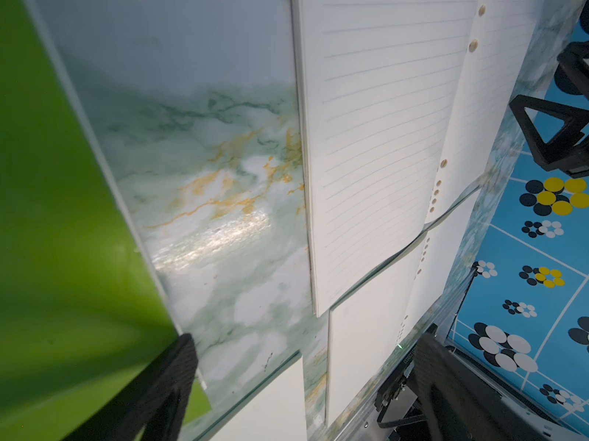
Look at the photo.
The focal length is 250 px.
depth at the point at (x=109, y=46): 2.4 in
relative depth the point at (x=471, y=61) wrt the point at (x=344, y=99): 2.4 in
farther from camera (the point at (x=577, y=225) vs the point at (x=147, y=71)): The point at (x=577, y=225)
